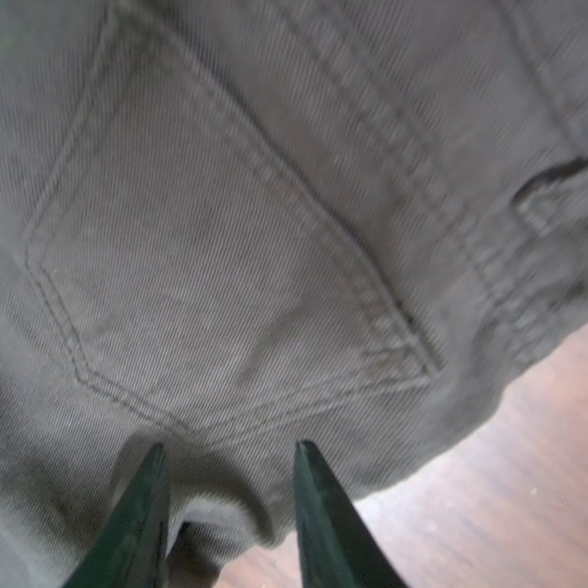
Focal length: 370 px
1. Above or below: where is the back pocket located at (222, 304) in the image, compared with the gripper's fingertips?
above
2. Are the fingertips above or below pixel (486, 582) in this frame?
above
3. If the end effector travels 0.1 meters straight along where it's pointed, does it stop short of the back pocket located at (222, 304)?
no
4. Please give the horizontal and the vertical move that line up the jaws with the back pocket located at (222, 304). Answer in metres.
left: 0.009 meters, up: 0.011 meters
